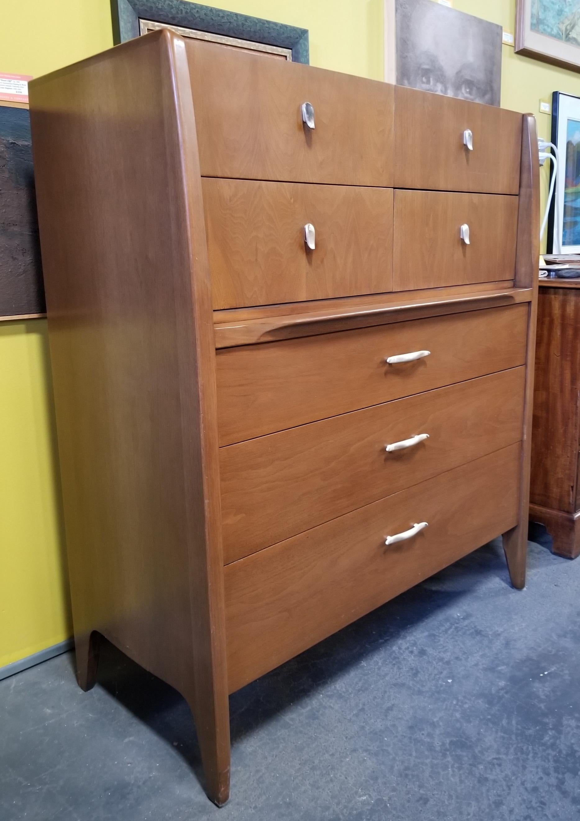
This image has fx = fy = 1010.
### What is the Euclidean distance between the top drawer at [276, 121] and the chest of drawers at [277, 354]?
approx 0.39 m

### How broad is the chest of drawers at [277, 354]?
About 0.87 m, judging by the image.

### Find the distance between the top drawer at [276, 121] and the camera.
Looks like 1.71 m.

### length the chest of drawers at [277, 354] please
1.34 m.

